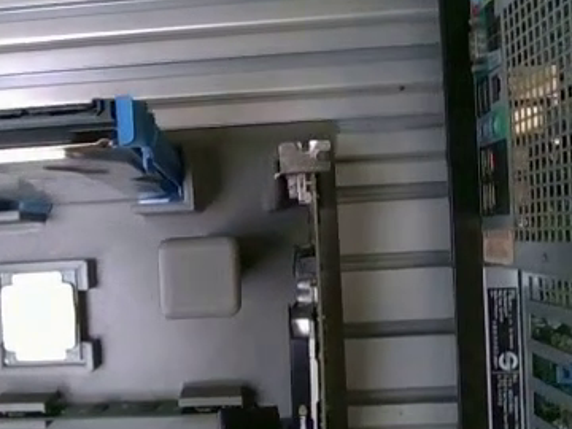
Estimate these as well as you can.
**Question:** Find the depth of the processor seen at (40, 316).
**Answer:** 33.6 centimetres

**Question:** I want to know how far the spot at pixel (564, 423) is from the camera.
**Answer:** 30.9 centimetres

**Question:** Which is the closer of the two, the spot at pixel (46, 156) or the grey fixture seen at (235, 178)?
**Answer:** The spot at pixel (46, 156)

**Question:** Which is at a greater distance from the camera, the ram seen at (115, 404) or the spot at pixel (529, 3)?
**Answer:** The ram seen at (115, 404)

**Question:** I'd like the distance from the camera to the spot at pixel (139, 199).
**Answer:** 34.7 centimetres

**Question:** What is the distance between the spot at pixel (564, 423) and the ram seen at (115, 404), measured point to point?
**Answer:** 23.2 centimetres

**Question:** Camera-to-spot at pixel (353, 150) range?
**Answer:** 37.3 centimetres

**Question:** Roughly how far is the grey fixture seen at (235, 178) from the processor seen at (40, 316) in the actual scene?
**Answer:** 13.6 centimetres

